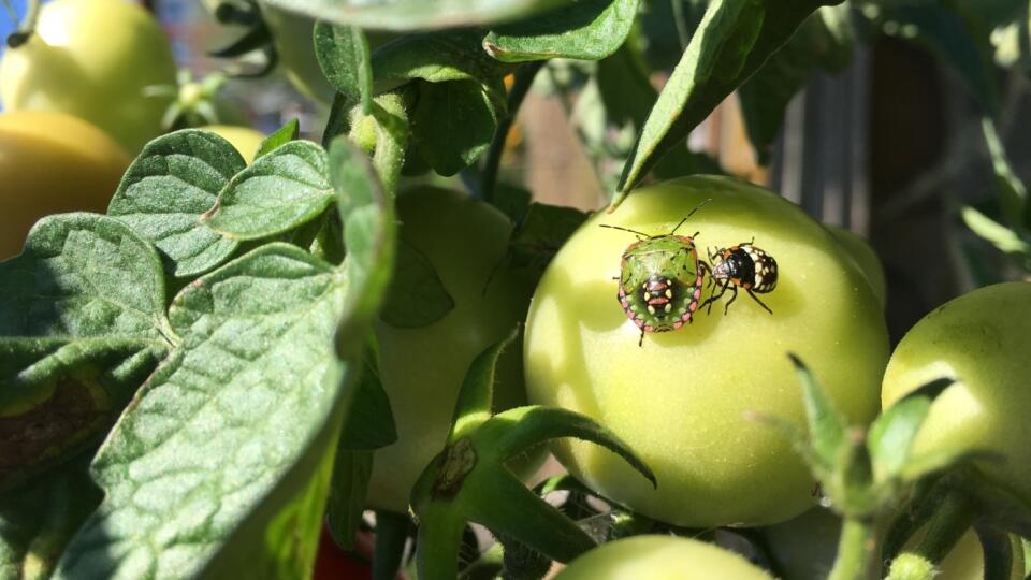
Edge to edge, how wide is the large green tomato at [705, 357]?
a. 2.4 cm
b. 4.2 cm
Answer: b. 4.2 cm
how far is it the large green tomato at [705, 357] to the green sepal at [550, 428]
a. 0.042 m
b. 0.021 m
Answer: b. 0.021 m
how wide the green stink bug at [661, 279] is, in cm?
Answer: 0.9 cm
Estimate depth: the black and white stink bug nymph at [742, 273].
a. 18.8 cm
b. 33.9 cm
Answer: a. 18.8 cm
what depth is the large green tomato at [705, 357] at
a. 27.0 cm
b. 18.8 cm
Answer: b. 18.8 cm
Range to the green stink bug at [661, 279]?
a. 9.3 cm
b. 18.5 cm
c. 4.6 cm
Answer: b. 18.5 cm
